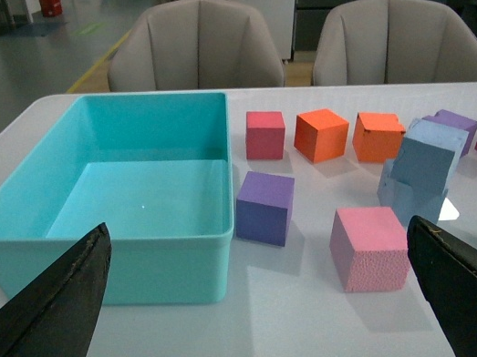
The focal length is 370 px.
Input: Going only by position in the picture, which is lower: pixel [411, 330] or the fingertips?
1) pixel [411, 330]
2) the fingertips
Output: 1
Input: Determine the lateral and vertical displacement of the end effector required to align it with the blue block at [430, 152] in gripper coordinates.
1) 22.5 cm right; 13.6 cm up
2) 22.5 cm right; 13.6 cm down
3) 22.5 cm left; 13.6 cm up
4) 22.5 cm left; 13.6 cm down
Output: 2
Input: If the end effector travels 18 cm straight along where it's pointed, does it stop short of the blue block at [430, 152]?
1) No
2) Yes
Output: 2
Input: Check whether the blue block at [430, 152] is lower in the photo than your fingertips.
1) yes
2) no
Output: 2
